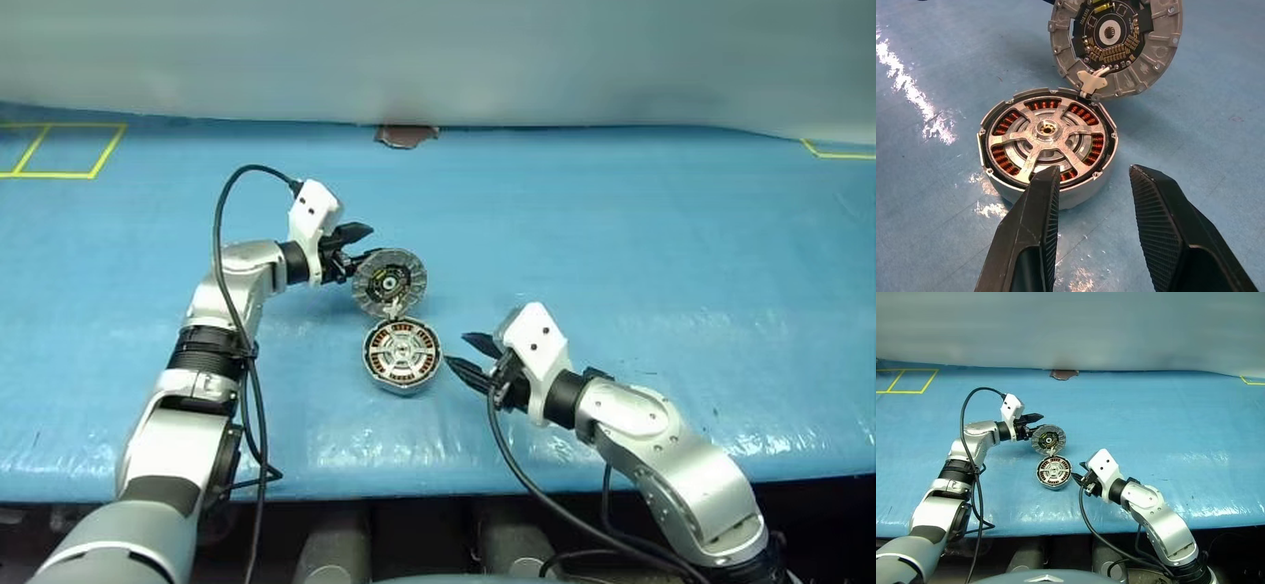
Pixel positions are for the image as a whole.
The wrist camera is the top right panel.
**Give me the range from the camera to the spoked rotor at pixel (1048, 129). (in inches)**
The z-distance from the camera to the spoked rotor at pixel (1048, 129) is 6.6 inches.

**Give me the range from the camera to the surface at (1260, 79). (in inches)**
The z-distance from the camera to the surface at (1260, 79) is 9.7 inches.

**Give me the range from the camera to the surface at (924, 56). (in inches)**
The z-distance from the camera to the surface at (924, 56) is 11.1 inches.

